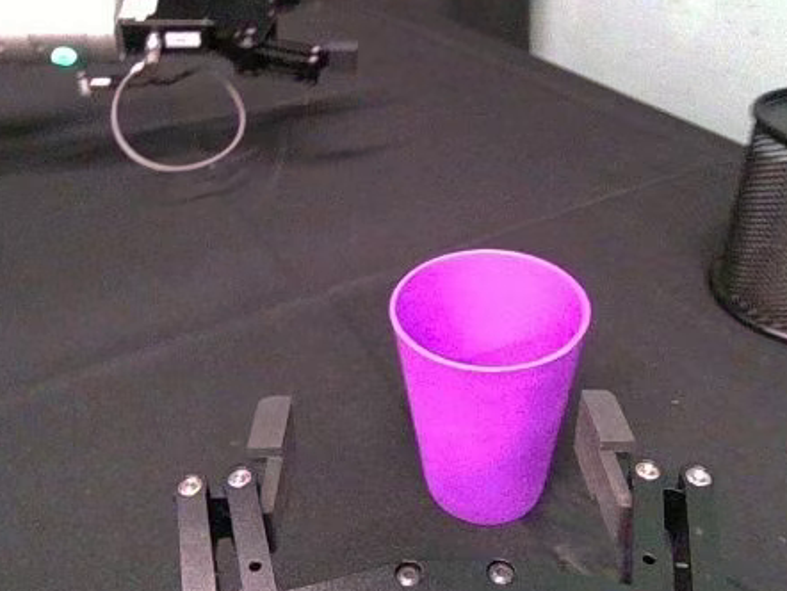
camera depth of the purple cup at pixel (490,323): 26.9 centimeters.
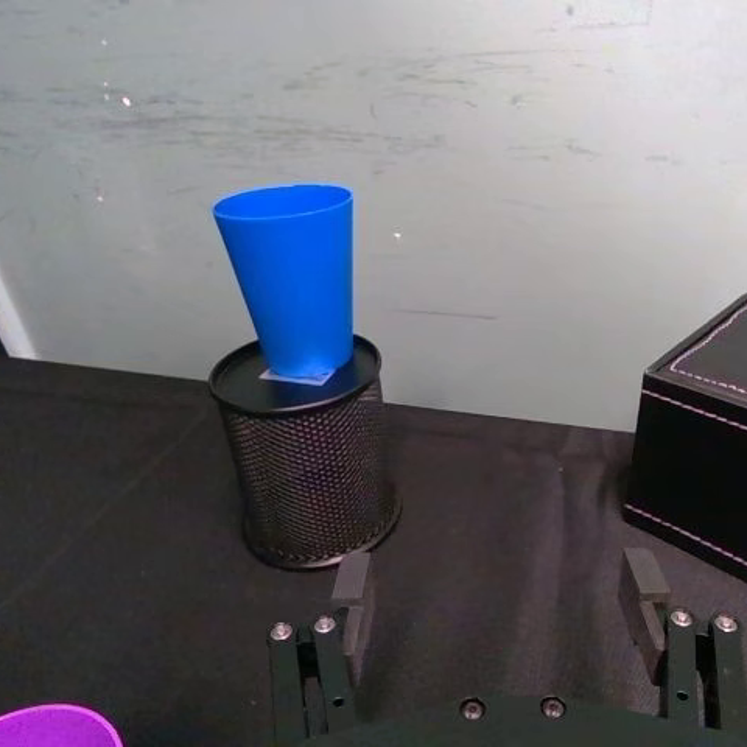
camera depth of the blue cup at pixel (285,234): 25.5 centimeters.
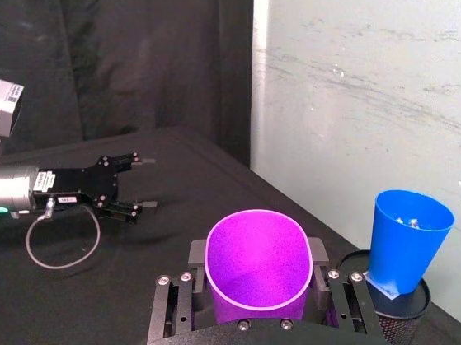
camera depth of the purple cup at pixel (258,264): 17.2 centimeters.
